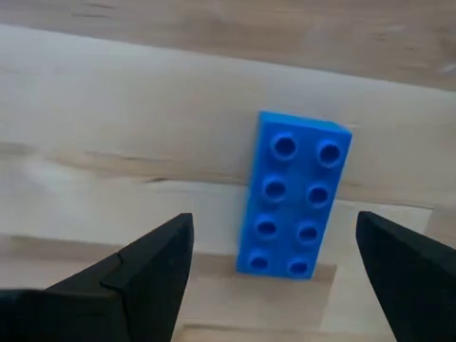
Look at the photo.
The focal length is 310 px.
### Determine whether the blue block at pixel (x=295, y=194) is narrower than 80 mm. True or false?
true

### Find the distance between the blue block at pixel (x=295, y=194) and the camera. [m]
roughly 0.13 m

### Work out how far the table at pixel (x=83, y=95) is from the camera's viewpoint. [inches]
roughly 5 in

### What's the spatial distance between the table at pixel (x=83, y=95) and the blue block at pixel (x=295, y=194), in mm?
roughly 95 mm

